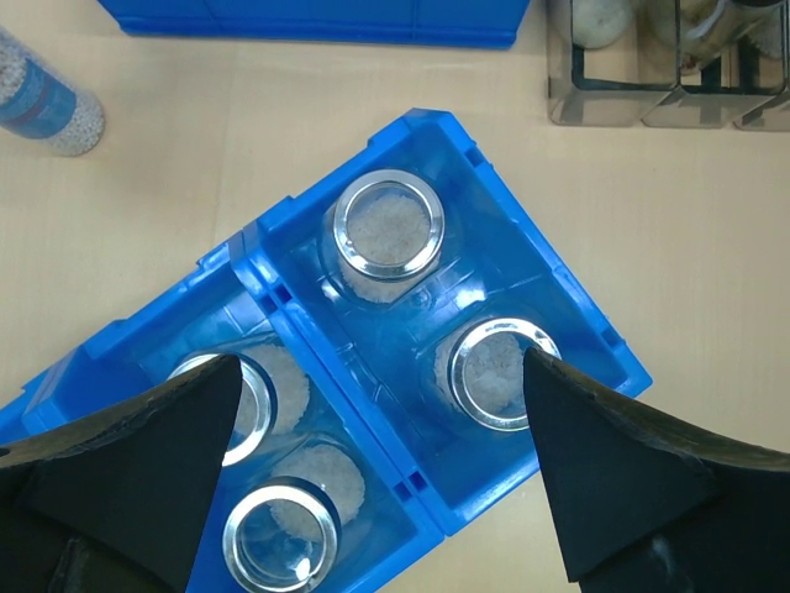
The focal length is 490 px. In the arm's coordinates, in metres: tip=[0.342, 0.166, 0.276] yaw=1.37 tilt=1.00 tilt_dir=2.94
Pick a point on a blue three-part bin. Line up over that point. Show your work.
Blue three-part bin: at (377, 339)
Spot straight below the gripper: (393, 363)
Error right in the image ≈ -0.013 m
Error up in the image ≈ 0.020 m
Image right, in the arm's axes = (cos(yaw), sin(yaw)) = (cos(1.37), sin(1.37)) = (0.199, 0.980)
Image up, in the arm's axes = (-sin(yaw), cos(yaw)) = (-0.980, 0.199)
Move = error right × image right + error up × image up = -0.013 × (0.199, 0.980) + 0.020 × (-0.980, 0.199) = (-0.022, -0.009) m
Goal = tip + move = (0.342, 0.166) + (-0.022, -0.009) = (0.320, 0.157) m
Distance to move = √((-0.022)² + (-0.009)²) = 0.024 m
Already lined up (within 0.02 m)? 0.024 ≥ 0.02, so no
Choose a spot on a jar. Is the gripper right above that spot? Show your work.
Jar: at (385, 222)
Spot straight below the gripper: (393, 363)
Error right in the image ≈ -0.002 m
Error up in the image ≈ 0.084 m
Image right, in the arm's axes = (cos(yaw), sin(yaw)) = (cos(1.37), sin(1.37)) = (0.199, 0.980)
Image up, in the arm's axes = (-sin(yaw), cos(yaw)) = (-0.980, 0.199)
Move = error right × image right + error up × image up = -0.002 × (0.199, 0.980) + 0.084 × (-0.980, 0.199) = (-0.083, 0.015) m
Goal = tip + move = (0.342, 0.166) + (-0.083, 0.015) = (0.259, 0.181) m
Distance to move = √((-0.083)² + 0.015²) = 0.084 m
Lined up (within 0.02 m)? 0.084 ≥ 0.02, so no
